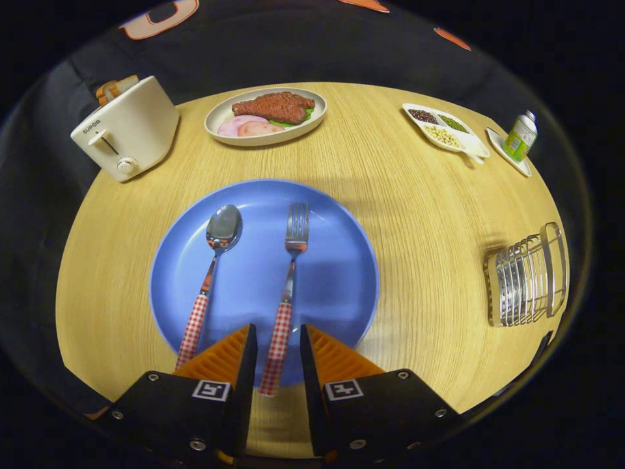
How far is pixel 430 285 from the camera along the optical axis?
178 mm

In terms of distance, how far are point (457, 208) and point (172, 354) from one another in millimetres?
361

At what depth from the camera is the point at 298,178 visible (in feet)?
0.773

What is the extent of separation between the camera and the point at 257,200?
0.670 ft

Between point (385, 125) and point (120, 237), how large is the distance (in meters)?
0.440

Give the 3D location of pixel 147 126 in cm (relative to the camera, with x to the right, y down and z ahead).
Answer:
(-22.5, -18.5, 19.8)

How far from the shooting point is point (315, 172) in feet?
0.785

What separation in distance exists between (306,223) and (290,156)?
12.1cm

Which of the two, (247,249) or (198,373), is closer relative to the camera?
(198,373)

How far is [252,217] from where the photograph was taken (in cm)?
20.3

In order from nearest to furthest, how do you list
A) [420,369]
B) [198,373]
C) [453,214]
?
1. [198,373]
2. [420,369]
3. [453,214]

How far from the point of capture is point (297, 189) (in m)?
0.192

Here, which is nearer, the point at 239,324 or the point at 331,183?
the point at 239,324

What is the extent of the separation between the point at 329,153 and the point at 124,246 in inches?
12.04

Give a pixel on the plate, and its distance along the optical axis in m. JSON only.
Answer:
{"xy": [335, 287], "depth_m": 0.170}

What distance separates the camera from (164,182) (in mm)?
244

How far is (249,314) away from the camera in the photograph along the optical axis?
16.3 centimetres

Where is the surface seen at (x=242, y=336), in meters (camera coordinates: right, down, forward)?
(-0.043, 0.075, 0.117)
